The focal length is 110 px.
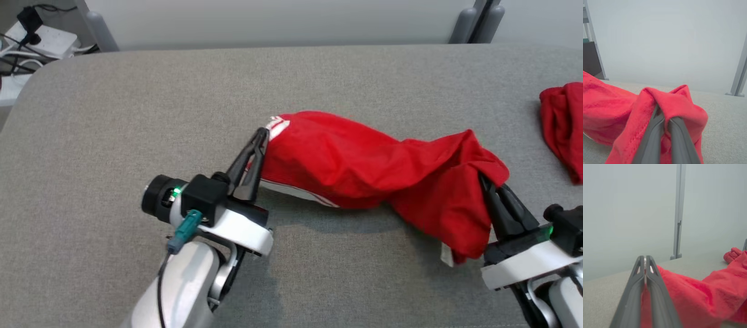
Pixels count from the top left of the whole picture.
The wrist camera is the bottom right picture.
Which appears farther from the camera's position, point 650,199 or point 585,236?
point 650,199

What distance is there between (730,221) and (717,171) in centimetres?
46.1

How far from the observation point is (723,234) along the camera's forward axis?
44.58 inches

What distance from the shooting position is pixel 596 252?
600 mm

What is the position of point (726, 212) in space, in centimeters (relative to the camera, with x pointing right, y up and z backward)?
(51.8, 28.4, -105.6)

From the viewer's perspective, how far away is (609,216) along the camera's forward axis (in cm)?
58.5

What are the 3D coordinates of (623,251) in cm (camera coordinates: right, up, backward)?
(-26.5, -3.1, -68.5)

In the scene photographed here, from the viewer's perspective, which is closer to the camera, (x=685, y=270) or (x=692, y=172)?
(x=685, y=270)

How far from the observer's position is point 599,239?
59.1 centimetres

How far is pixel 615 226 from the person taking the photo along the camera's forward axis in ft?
2.022

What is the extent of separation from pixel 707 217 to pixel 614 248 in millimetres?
752

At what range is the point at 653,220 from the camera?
28.86 inches

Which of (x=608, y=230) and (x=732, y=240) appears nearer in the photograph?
(x=608, y=230)

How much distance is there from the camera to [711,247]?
1112mm

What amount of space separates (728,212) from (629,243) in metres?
0.902

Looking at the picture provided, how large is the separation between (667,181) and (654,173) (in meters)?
0.098

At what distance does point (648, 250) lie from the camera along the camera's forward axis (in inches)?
30.61
